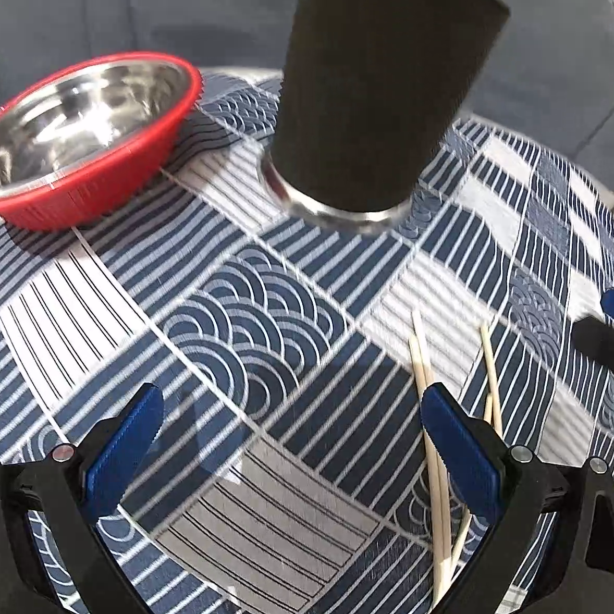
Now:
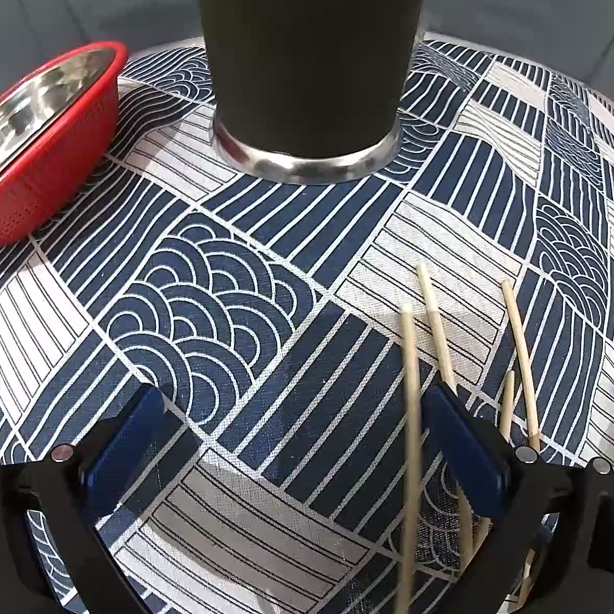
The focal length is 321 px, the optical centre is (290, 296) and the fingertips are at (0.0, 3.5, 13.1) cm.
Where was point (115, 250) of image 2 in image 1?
[174, 261]
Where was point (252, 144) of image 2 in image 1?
[301, 191]
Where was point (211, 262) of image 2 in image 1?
[267, 287]
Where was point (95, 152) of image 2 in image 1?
[159, 165]
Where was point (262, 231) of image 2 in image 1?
[308, 267]
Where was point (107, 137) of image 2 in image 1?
[165, 154]
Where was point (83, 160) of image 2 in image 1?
[150, 171]
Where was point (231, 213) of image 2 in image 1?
[282, 247]
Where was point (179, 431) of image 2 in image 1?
[233, 423]
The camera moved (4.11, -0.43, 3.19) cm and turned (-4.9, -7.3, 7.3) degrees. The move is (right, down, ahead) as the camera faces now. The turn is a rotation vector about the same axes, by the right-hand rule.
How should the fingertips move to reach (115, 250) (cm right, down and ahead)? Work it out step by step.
Match in image 1: (174, 261)
Lens distortion: too large to triangulate
Estimated depth ≈ 14.1 cm
Right of the camera ≈ -8.7 cm
Down from the camera ≈ -2.3 cm
Offset = (right, down, depth) − fingertips = (-8.7, -2.3, 14.1) − (0.0, 3.5, 13.1) = (-8.7, -5.8, 1.0) cm
Between the fingers? no
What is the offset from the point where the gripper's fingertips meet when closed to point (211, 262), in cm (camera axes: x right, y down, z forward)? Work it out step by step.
Match in image 1: (267, 287)
Lens distortion: small
With the camera's turn undone = (267, 287) rotated by (4.9, 7.3, -7.3) degrees = (305, 260)
Parallax in x = 305 − 211 = 94 px
Pixels from centre = 305 − 290 = 15 px
Depth = (focal length × move right − pixels from centre × move ahead) / parallax = (321 × 4.11 − 15 × 3.19) / 94 = (1319.31 − 47.85) / 94 = 1271.46 / 94 = 13.5 cm
Right of the camera = (x − centre x) × depth / focal length = (211 − 290) × 13.5 / 321 = -3.3 cm
Down from the camera = (y − centre y) × depth / focal length = (262 − 296) × 13.5 / 321 = -1.4 cm
Offset = (right, down, depth) − fingertips = (-3.3, -1.4, 13.5) − (0.0, 3.5, 13.1) = (-3.3, -4.9, 0.4) cm
Between the fingers? no
